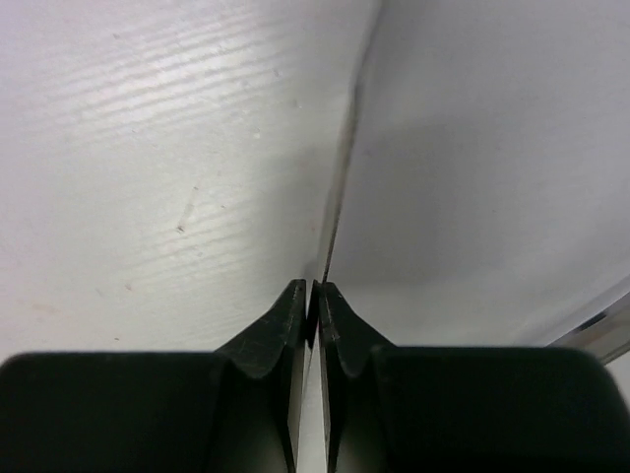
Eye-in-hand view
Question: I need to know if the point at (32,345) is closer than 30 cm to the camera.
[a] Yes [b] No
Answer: a

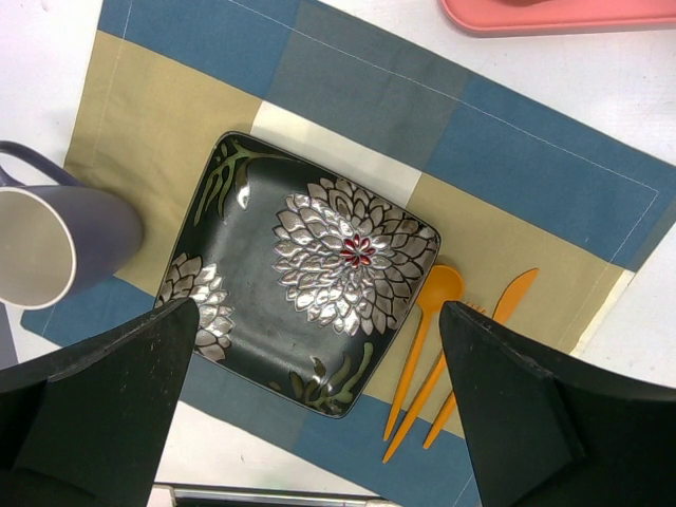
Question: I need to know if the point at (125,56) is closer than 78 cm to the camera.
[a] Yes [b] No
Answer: a

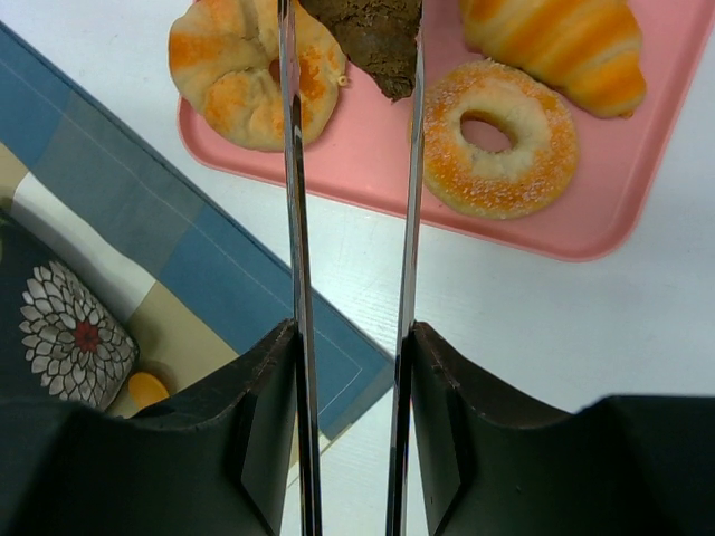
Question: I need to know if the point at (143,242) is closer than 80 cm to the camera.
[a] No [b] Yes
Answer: b

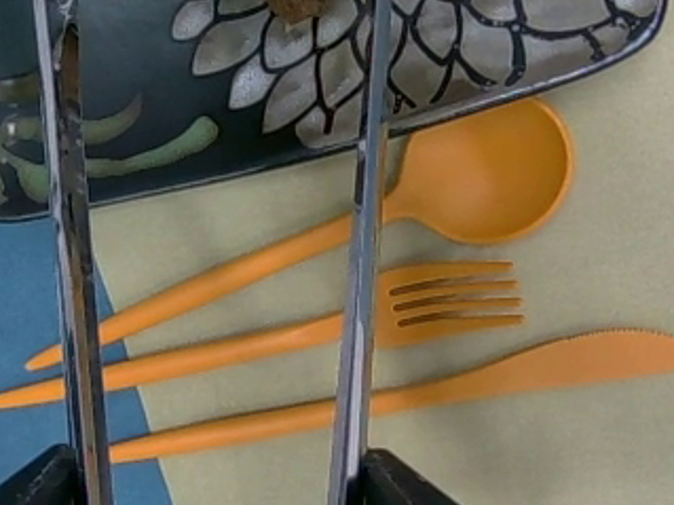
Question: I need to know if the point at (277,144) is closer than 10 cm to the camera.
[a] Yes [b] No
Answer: b

